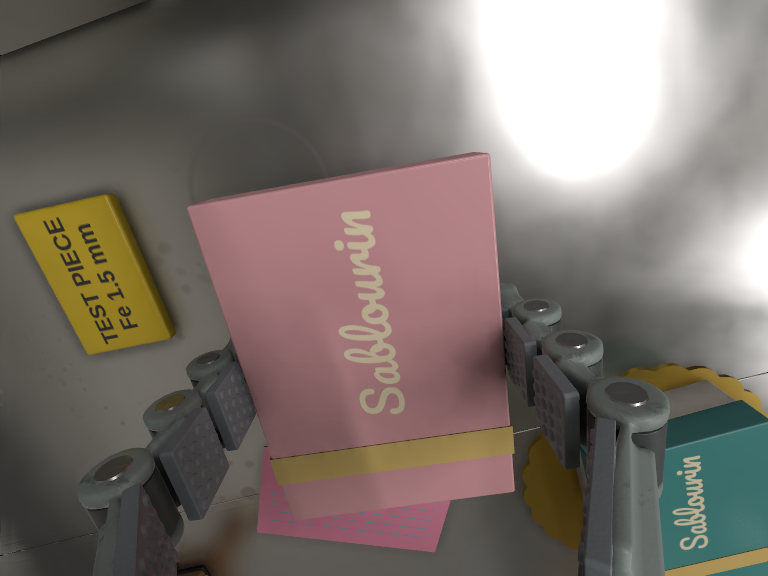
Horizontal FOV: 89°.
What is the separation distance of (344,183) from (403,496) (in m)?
0.116

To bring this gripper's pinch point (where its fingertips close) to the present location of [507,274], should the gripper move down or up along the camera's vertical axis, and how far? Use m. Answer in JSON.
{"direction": "up", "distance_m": 0.028}

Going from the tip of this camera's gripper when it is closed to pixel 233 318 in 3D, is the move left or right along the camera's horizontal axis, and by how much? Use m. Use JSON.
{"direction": "left", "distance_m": 0.044}

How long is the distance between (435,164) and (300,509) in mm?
134

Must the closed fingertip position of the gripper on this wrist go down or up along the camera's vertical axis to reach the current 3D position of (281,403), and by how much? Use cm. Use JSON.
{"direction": "down", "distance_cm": 1.8}

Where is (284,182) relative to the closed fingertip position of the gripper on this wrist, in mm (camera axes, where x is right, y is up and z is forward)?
(-46, 73, 44)

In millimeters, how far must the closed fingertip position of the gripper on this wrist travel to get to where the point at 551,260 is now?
115

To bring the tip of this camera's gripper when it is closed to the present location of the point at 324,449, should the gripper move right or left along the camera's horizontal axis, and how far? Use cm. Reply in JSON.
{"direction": "left", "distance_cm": 1.8}

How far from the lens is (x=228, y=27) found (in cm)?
16.9

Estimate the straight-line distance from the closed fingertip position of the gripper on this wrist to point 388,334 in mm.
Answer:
26

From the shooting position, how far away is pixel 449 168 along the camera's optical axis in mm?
106

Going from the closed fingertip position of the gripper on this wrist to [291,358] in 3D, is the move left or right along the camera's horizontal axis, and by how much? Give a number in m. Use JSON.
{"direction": "left", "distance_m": 0.027}

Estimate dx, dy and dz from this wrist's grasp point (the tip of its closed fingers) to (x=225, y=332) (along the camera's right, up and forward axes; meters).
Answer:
(-0.087, -0.004, 0.072)

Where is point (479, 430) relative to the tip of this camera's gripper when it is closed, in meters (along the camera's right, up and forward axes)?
(0.037, -0.029, -0.012)

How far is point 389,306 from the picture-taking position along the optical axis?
0.120 meters

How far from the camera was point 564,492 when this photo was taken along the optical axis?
26.0 centimetres

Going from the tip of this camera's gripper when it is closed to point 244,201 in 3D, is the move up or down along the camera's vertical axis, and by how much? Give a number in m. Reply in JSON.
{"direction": "up", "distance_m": 0.045}

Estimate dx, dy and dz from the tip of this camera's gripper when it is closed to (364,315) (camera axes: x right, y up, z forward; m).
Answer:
(-0.003, 0.013, -0.027)

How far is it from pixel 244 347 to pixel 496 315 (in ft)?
0.265

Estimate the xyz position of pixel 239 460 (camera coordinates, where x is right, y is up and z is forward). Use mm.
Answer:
(-94, -112, 253)
